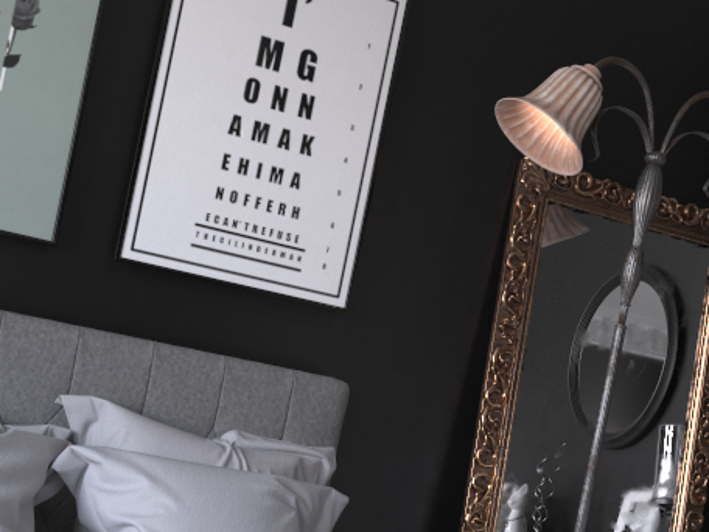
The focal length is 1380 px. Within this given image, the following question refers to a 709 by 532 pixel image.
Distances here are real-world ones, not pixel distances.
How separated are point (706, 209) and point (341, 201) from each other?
4.78ft

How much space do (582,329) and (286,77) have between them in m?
1.37

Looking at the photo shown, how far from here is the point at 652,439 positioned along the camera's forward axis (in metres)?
4.95

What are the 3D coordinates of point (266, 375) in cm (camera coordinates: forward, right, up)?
(433, -28, -35)

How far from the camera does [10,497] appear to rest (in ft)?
11.5

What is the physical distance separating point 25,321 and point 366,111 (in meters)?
1.31

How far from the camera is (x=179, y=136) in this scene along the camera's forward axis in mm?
4339

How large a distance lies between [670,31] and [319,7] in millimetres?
1387

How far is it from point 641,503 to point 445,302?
1041mm

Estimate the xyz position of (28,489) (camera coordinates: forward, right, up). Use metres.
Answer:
(3.59, -0.85, -0.58)

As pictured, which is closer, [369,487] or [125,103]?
[125,103]

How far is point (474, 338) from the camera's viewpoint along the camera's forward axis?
4787mm

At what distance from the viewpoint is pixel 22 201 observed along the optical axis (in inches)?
164

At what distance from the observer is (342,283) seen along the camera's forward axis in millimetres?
4542

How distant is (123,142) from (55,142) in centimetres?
22

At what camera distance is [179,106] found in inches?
171

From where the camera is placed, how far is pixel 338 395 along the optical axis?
4.42 m

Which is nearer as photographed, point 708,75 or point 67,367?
point 67,367

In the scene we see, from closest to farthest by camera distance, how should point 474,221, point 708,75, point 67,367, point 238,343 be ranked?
point 67,367
point 238,343
point 474,221
point 708,75

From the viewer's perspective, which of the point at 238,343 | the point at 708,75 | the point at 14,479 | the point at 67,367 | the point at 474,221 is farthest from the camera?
the point at 708,75

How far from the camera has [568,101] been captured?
4046 mm

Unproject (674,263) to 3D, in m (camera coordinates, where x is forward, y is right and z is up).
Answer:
(5.05, 1.17, 0.01)

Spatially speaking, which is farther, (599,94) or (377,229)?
(377,229)
